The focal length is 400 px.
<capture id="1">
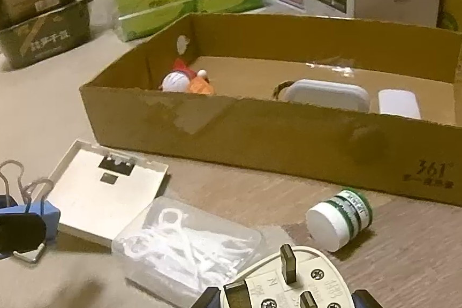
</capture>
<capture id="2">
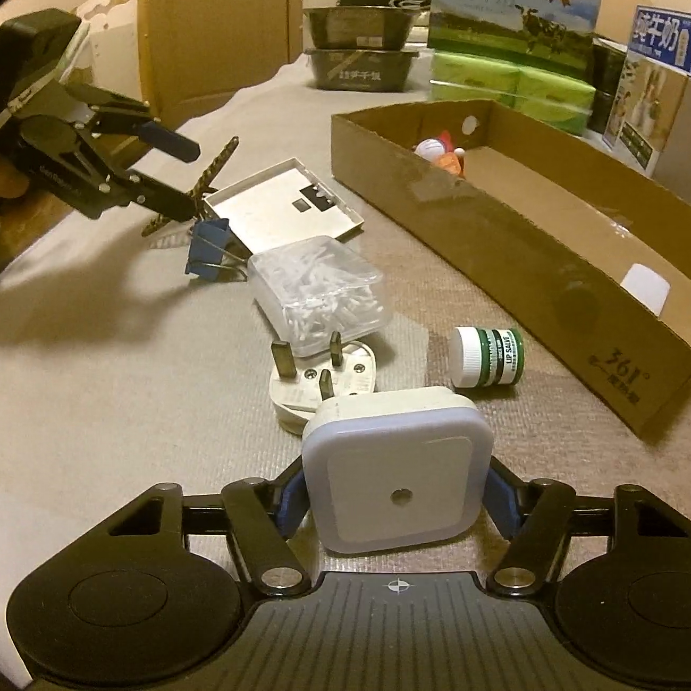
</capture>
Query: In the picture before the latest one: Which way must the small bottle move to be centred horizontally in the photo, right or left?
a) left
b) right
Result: a
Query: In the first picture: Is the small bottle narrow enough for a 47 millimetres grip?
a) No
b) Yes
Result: b
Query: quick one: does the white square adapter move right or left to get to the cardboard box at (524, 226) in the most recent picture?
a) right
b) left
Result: a
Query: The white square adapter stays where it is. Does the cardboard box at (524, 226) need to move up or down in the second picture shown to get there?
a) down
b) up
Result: a
